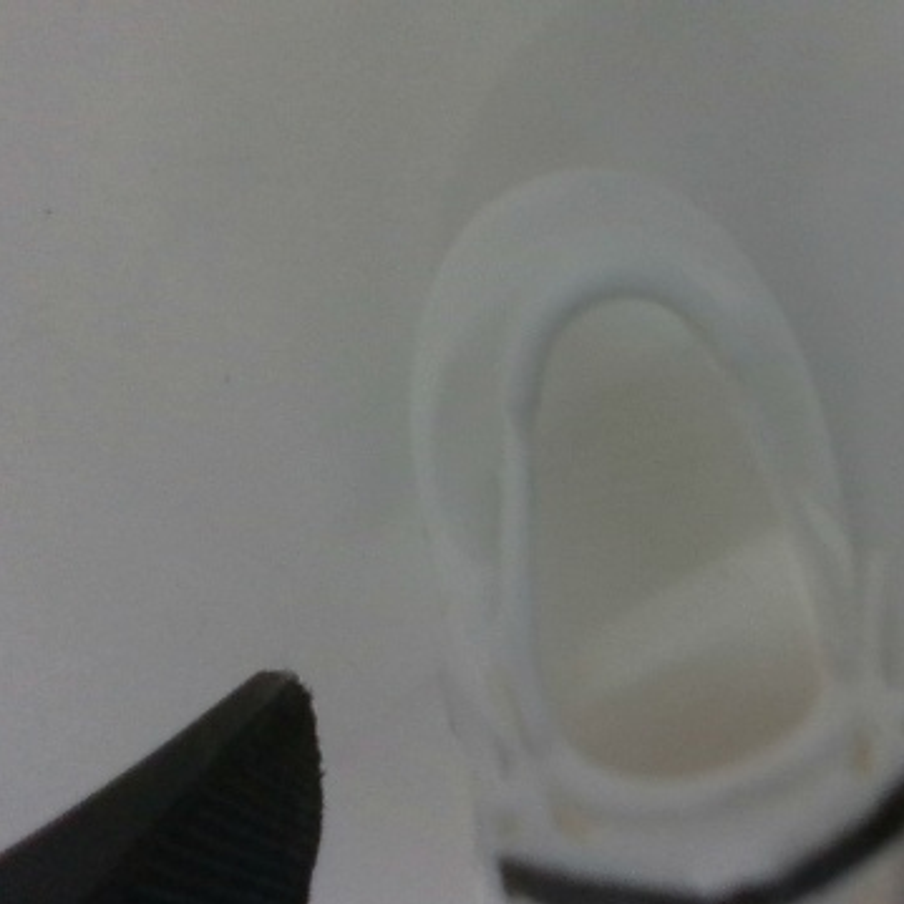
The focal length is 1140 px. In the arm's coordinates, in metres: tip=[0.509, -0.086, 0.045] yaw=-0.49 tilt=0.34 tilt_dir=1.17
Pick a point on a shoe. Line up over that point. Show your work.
Shoe: pixel (640, 507)
Going straight down, the gripper lands at: (659, 682)
Gap right in the picture ≈ -0.002 m
Gap up in the picture ≈ 0.024 m
Picture right, in the arm's axes = (cos(yaw), sin(yaw)) = (cos(-0.49), sin(-0.49)) = (0.882, -0.471)
Picture up, in the arm's axes = (-sin(yaw), cos(yaw)) = (0.471, 0.882)
Move = gap right × picture right + gap up × picture up = -0.002 × (0.882, -0.471) + 0.024 × (0.471, 0.882) = (0.010, 0.022) m
Goal = tip + move = (0.509, -0.086) + (0.010, 0.022) = (0.519, -0.064) m
Length of the move = √(0.010² + 0.022²) = 0.024 m
Lined up already (within 0.02 m)? 0.024 ≥ 0.02, so no
